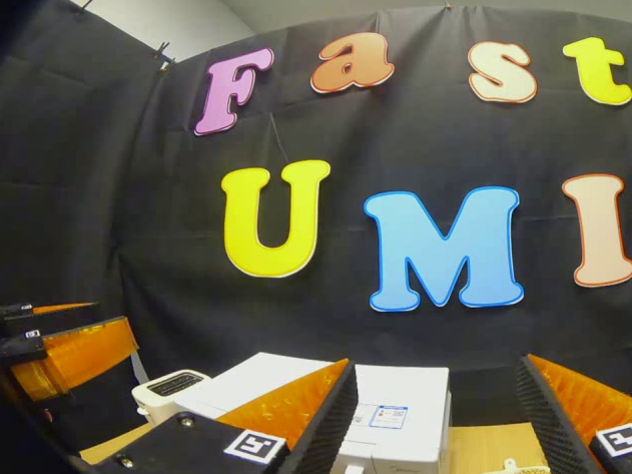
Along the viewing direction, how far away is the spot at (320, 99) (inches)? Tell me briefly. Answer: It's 31.0 inches away.
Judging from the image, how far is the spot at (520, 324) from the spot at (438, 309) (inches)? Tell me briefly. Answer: ~7.7 inches
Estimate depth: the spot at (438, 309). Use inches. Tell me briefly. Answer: Somewhere near 25.8 inches.
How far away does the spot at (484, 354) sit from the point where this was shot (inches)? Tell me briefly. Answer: Somewhere near 23.8 inches.
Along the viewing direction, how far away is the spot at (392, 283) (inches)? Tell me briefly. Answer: Somewhere near 27.5 inches.
